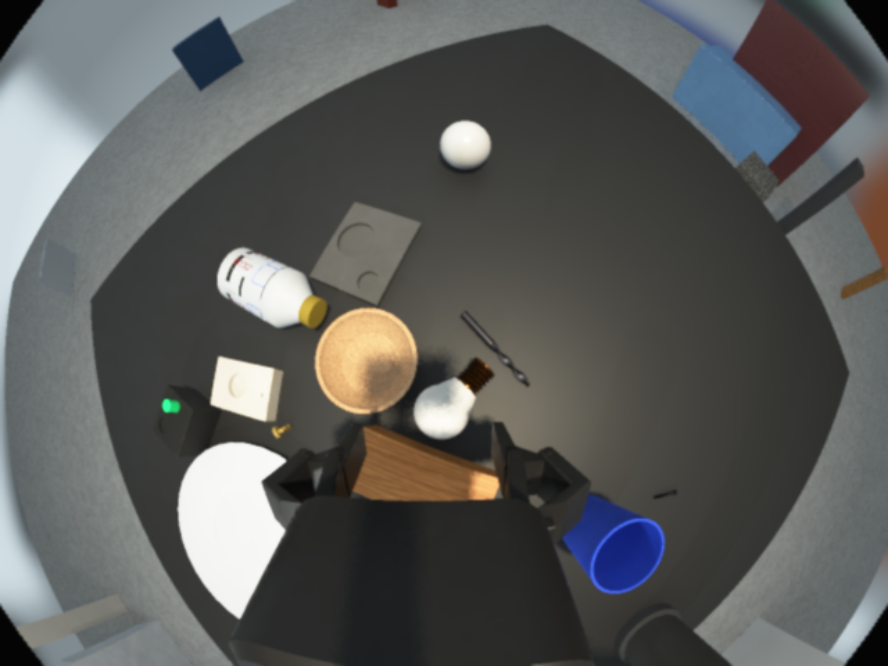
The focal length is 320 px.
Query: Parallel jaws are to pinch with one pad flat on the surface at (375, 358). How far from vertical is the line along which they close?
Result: 0°
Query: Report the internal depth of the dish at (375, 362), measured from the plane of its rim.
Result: 23 mm
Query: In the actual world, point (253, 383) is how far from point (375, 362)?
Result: 135 mm
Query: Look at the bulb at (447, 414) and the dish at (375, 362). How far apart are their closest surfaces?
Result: 12 mm
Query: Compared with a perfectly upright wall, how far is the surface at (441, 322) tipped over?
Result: 90°
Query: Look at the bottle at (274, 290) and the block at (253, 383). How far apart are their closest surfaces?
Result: 43 mm
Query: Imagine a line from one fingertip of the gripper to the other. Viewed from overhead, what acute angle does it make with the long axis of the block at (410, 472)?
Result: 22°
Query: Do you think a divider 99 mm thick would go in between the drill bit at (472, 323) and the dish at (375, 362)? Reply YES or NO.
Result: NO
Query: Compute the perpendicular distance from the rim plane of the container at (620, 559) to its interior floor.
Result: 96 mm
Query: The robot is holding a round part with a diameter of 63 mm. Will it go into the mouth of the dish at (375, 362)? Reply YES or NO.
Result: YES
